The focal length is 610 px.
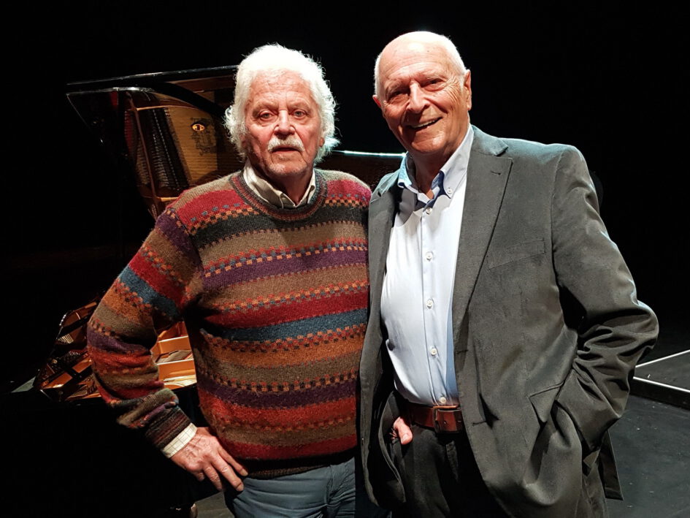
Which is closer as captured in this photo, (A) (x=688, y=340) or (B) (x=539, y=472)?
(B) (x=539, y=472)

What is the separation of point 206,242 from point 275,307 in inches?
9.2

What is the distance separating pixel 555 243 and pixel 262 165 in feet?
2.43

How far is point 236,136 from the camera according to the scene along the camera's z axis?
1628 millimetres

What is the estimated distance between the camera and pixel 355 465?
62.9 inches

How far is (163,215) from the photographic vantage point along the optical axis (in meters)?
1.51

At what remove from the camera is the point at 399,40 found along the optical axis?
4.98 feet

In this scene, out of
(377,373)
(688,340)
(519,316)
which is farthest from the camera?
(688,340)

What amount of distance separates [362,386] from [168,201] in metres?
1.70

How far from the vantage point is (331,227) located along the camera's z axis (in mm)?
1595

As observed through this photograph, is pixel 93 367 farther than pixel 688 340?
No

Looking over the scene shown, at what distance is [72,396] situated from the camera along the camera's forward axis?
252 centimetres

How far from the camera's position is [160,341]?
9.36ft

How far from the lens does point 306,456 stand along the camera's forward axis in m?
1.51

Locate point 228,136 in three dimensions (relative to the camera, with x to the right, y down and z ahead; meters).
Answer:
(-0.53, -0.56, 2.79)

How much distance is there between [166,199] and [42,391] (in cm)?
99

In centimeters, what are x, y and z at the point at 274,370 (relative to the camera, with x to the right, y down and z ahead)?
(-17, 27, 148)

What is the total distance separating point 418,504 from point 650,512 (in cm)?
139

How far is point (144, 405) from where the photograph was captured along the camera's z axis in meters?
1.51

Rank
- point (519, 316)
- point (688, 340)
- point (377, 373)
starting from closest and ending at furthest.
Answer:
1. point (519, 316)
2. point (377, 373)
3. point (688, 340)

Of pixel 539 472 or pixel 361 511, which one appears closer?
pixel 539 472

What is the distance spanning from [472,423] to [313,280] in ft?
1.66

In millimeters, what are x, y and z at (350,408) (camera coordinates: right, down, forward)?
(13, 380, 1539)
